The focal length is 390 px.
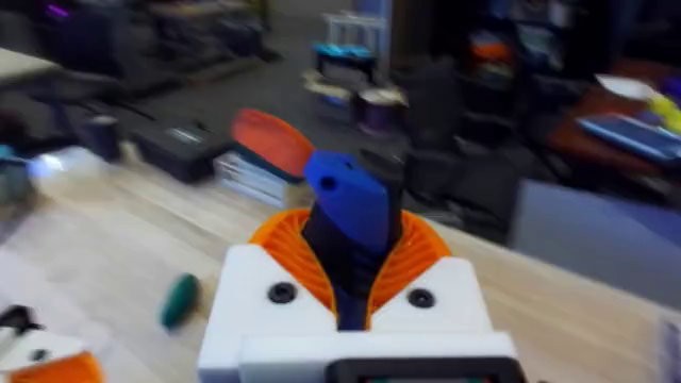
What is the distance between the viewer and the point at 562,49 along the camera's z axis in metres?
2.973

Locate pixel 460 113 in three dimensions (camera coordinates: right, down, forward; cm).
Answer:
(53.5, -33.9, 181.3)

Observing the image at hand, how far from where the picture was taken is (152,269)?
64.3 cm

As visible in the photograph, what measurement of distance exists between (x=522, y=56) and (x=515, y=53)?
0.064 meters

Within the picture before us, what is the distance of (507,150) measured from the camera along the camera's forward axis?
7.045 feet

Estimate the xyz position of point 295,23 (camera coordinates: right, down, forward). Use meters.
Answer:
(-0.808, -2.633, 6.311)

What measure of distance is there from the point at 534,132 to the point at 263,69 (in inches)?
124.73

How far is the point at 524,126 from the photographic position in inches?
84.05

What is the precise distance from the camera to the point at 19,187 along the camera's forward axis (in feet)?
2.565

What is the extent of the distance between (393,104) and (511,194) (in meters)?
1.632

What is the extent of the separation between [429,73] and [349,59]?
68.98 inches

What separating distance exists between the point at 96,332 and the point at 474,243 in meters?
0.619

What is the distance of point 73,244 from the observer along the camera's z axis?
0.689m

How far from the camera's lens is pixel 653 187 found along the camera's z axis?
47.99 inches

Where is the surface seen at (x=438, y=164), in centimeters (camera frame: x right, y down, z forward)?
(38.7, -9.0, 160.8)

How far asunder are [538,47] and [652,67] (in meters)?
1.046

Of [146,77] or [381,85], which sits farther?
[146,77]

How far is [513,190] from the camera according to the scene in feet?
5.341

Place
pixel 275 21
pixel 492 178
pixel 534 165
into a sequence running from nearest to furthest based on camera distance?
pixel 492 178 < pixel 534 165 < pixel 275 21

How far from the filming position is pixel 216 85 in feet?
12.772

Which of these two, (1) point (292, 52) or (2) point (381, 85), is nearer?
(2) point (381, 85)

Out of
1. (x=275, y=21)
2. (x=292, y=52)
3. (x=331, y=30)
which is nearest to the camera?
(x=331, y=30)

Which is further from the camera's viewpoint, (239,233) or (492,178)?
(492,178)
